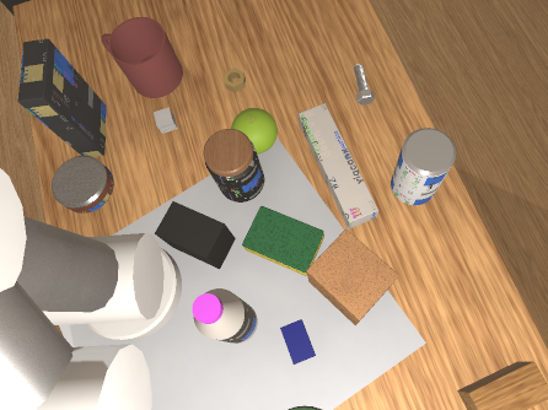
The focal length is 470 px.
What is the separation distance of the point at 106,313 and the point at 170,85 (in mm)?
391

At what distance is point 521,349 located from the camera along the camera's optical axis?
60.5cm

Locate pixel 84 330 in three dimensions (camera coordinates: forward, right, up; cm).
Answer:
(67.5, -26.7, -17.7)

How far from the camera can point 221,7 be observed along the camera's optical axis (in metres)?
0.834

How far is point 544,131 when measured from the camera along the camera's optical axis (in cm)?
151.0

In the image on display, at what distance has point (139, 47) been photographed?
78.3cm

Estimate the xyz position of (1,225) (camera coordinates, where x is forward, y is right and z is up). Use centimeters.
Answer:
(32.1, -18.2, -1.3)

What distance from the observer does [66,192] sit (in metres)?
0.709

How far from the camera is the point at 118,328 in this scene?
0.635 m

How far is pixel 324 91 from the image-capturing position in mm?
757

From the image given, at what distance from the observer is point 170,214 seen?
0.633 meters

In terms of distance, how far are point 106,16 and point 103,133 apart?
244 millimetres

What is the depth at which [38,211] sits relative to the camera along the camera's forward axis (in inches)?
63.59

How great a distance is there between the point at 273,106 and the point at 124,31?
0.260m

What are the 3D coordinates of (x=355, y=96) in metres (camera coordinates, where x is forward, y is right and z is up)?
(0.748, 0.132, 0.175)
